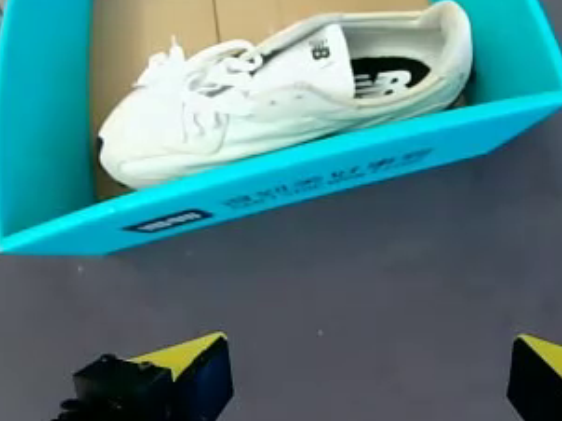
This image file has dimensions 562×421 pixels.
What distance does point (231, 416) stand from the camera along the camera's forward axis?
31.6cm

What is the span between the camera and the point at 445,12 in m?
0.205

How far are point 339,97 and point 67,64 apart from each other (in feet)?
0.886

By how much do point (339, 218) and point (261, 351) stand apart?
0.130 metres

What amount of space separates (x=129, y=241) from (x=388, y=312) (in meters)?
0.221

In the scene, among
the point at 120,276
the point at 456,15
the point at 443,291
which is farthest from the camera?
the point at 120,276

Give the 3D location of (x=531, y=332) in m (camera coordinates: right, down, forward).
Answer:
(0.221, 0.116, 0.291)

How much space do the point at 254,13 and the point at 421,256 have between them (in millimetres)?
270

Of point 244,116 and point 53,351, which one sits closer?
point 244,116

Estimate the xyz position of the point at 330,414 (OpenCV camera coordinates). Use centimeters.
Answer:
(3.5, 17.7, 30.7)

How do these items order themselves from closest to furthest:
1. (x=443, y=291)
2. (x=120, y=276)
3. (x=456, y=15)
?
(x=456, y=15) < (x=443, y=291) < (x=120, y=276)

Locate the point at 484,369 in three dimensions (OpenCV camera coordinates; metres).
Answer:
(0.174, 0.146, 0.294)

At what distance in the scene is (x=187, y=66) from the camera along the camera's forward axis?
24.9 centimetres

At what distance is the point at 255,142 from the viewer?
250 millimetres

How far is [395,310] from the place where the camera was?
12.15 inches

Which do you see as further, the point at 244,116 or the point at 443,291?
the point at 443,291

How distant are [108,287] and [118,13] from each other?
27.4cm

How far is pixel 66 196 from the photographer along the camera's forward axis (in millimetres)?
294

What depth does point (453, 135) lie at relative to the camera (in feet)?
0.664

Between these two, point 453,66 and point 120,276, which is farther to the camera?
point 120,276

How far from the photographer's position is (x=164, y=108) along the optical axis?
0.259 meters

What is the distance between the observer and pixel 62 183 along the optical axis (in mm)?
291

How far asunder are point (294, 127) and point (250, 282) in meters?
0.144
